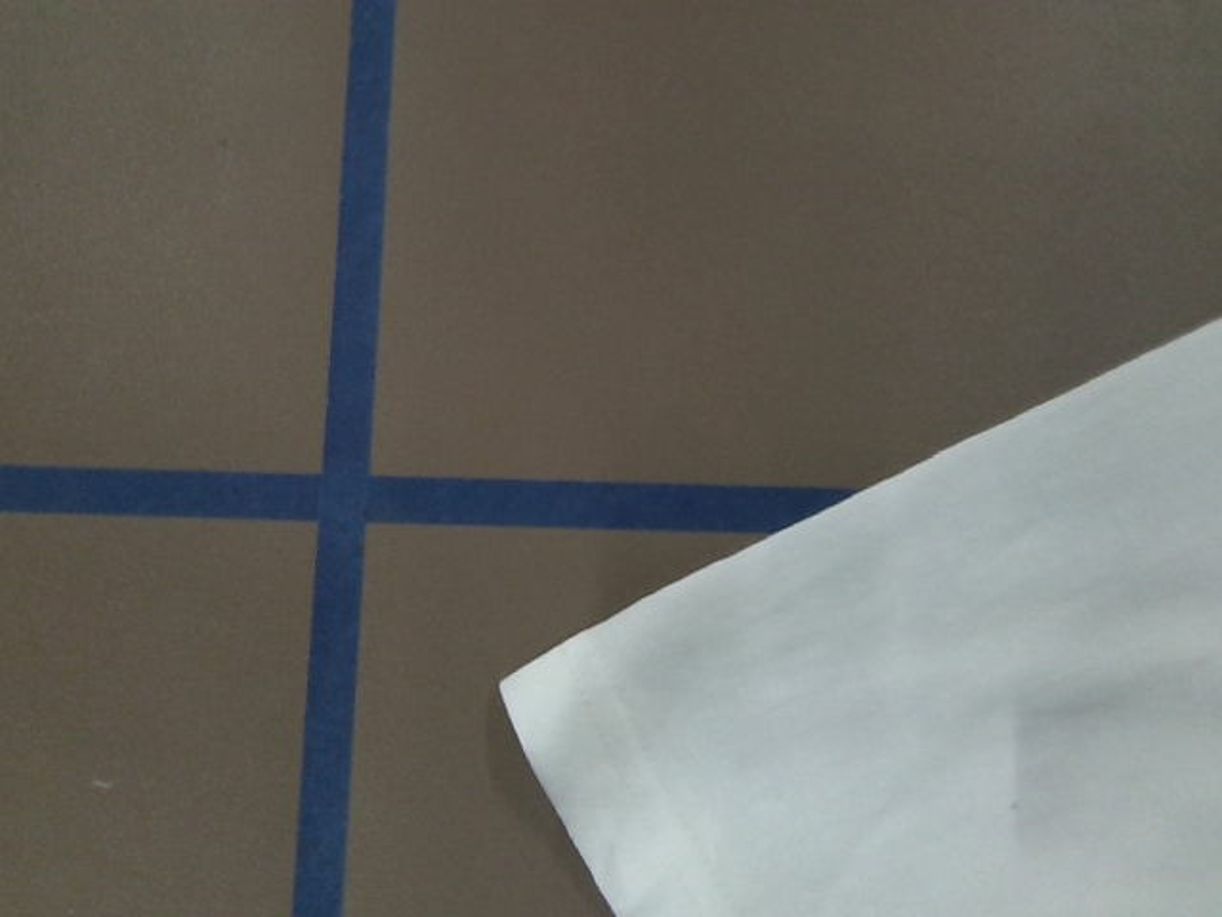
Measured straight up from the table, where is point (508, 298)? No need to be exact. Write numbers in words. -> zero centimetres
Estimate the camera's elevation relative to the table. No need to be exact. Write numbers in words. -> eighteen centimetres
